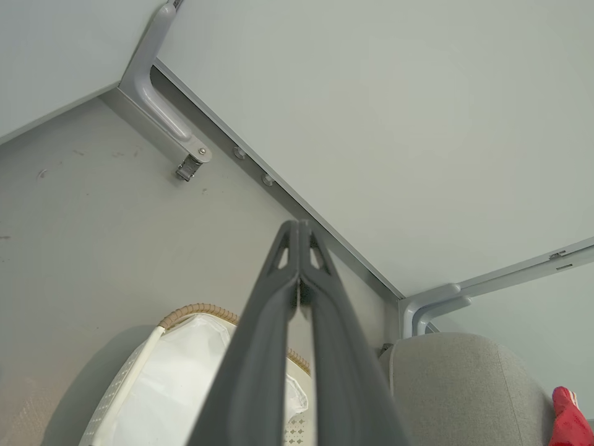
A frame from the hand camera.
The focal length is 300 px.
Report the depth value at pixel (x=450, y=407).
=> Estimated at 0.533 metres.
Range to pixel (x=133, y=361)?
=> 0.305 metres from the camera.
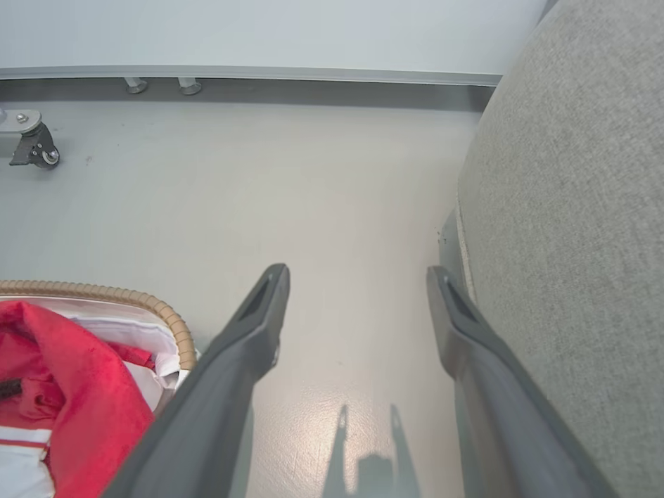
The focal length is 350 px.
Report the depth value at pixel (x=204, y=36).
=> Estimated at 0.490 metres.
Range to pixel (x=494, y=99)?
=> 0.268 metres from the camera.
